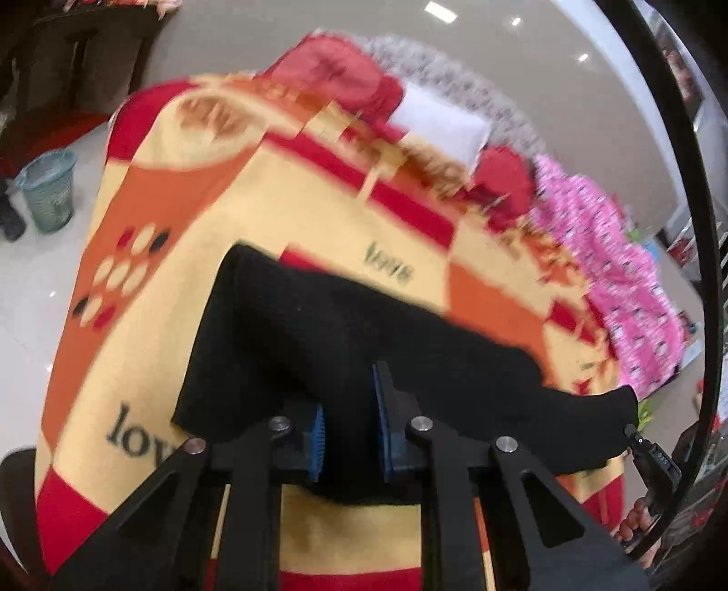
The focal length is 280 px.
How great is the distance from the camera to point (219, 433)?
4.31 inches

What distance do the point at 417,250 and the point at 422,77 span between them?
0.808 meters

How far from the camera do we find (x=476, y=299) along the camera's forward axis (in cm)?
32.2

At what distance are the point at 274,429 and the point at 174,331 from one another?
111 mm

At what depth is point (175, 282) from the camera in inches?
6.41

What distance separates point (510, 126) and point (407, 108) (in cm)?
44.2

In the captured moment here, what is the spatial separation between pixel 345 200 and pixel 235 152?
0.454 ft

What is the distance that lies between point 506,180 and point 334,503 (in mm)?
987

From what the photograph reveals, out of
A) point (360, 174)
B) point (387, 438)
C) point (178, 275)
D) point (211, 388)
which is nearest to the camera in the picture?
point (387, 438)

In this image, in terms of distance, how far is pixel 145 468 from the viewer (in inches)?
3.64

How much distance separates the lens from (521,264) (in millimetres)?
726

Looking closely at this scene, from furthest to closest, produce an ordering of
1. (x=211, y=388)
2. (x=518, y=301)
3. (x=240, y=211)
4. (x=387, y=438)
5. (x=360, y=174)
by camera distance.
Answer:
(x=518, y=301)
(x=360, y=174)
(x=240, y=211)
(x=211, y=388)
(x=387, y=438)

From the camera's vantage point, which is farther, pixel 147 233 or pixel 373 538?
pixel 147 233

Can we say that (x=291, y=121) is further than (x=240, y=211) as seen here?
Yes

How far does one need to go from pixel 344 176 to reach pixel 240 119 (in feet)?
0.831

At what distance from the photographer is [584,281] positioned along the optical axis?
82.8 centimetres

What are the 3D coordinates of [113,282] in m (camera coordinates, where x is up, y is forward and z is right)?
(0.015, 0.217, -0.248)

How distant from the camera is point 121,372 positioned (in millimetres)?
114

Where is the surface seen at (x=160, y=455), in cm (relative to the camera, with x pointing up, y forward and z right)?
(-8.0, 10.1, -9.6)

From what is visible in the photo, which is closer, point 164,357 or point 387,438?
point 387,438

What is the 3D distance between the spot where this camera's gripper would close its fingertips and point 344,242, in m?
0.169

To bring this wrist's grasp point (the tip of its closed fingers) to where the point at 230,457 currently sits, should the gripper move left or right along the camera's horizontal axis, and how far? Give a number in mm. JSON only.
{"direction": "left", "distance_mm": 33}

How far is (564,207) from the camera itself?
0.883 meters

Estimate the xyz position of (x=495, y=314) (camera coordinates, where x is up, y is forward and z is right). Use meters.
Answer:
(-0.022, 0.326, 0.187)

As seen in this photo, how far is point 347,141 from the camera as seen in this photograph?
0.619 m

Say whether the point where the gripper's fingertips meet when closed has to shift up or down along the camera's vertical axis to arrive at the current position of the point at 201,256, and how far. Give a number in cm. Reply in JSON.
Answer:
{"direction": "up", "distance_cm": 6.5}

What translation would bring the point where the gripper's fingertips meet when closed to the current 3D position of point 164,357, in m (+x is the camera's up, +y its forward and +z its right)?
(0.000, 0.003, -0.107)
